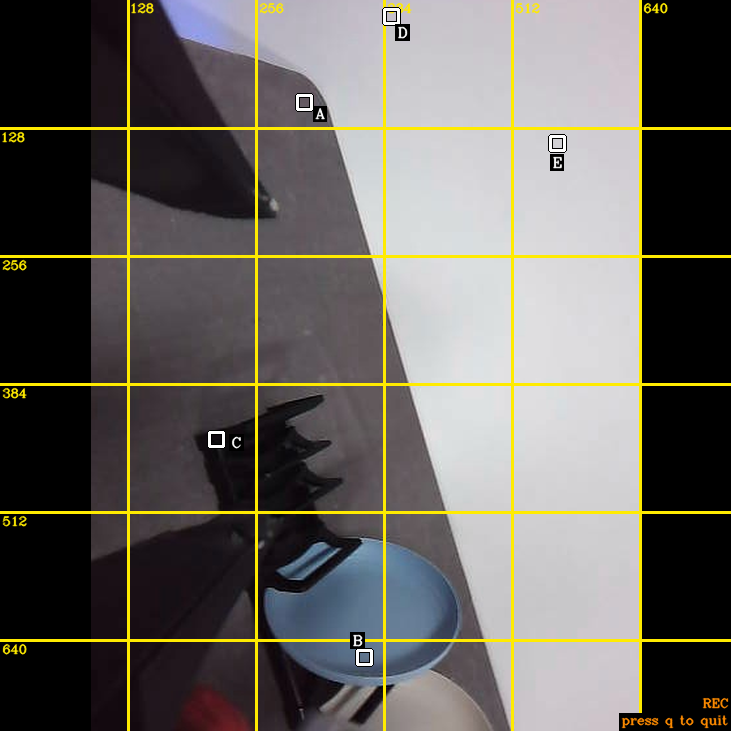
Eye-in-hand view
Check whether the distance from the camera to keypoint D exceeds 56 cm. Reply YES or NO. YES.
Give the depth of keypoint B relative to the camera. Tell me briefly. Looks like 56 cm.
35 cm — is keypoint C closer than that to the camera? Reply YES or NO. NO.
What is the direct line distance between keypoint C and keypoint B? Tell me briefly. Approximately 25 cm.
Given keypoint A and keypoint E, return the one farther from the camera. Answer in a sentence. Keypoint A is the farther one.
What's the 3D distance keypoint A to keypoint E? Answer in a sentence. I'd say 37 cm.
